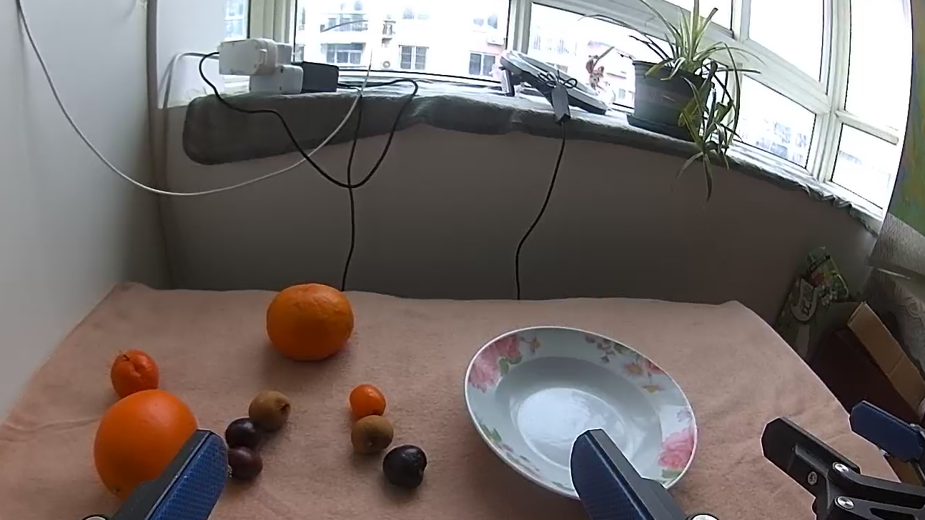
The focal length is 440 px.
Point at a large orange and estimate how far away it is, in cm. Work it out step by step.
Position in the image: (309, 320)
Edges: (266, 322), (353, 322)
Size in the image = 353 − 266 = 87 px
Real size ≈ 6.9 cm
Distance from the camera = focal length × real size ÷ size in the image = 440 × 6.9 ÷ 87 = 34.9 cm
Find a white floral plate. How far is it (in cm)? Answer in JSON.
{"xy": [536, 388], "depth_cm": 32.8}
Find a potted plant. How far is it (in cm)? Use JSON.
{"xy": [687, 94], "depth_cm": 47.3}
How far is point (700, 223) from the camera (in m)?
0.583
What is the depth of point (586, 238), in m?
0.578
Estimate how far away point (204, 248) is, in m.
0.564
